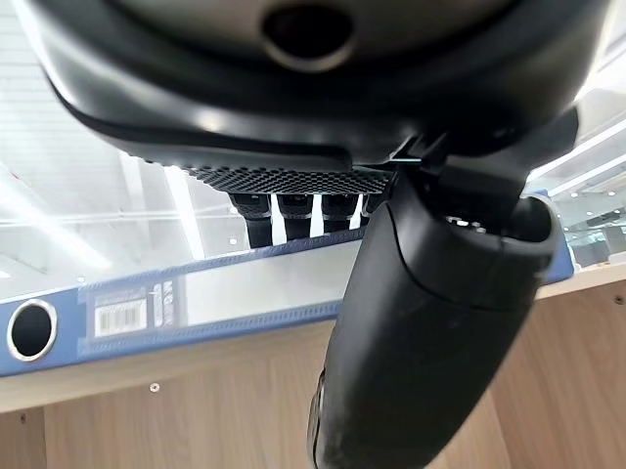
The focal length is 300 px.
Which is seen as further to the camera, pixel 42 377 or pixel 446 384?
pixel 42 377

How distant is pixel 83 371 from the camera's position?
0.124 meters

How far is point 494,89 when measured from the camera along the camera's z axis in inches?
1.86

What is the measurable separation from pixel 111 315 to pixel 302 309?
0.085 metres

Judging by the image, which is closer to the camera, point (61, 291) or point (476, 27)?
point (476, 27)

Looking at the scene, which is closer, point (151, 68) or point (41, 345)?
point (151, 68)

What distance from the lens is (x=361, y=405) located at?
0.069 m

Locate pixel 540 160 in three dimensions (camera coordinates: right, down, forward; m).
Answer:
(0.039, -0.016, 0.055)

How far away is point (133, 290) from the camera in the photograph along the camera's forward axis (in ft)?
0.417

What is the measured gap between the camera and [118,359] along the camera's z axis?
12.2cm

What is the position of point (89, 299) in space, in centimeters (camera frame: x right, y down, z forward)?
(-10.5, 2.4, 13.0)

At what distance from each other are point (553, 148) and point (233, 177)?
0.072 meters

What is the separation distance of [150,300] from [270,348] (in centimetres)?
5.3

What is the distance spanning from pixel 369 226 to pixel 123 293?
11.8 cm

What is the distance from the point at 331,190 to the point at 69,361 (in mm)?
136

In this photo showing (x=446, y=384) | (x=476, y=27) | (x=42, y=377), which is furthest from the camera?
(x=42, y=377)

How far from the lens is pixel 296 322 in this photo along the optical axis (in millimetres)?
112

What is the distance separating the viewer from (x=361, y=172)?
0.076 metres

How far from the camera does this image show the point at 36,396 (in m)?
0.134

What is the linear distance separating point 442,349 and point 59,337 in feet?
0.517

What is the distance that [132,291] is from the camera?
0.127 meters

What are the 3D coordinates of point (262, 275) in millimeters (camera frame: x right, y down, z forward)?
(-26, 12, 120)

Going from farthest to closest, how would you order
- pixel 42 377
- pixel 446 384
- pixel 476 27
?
pixel 42 377
pixel 446 384
pixel 476 27
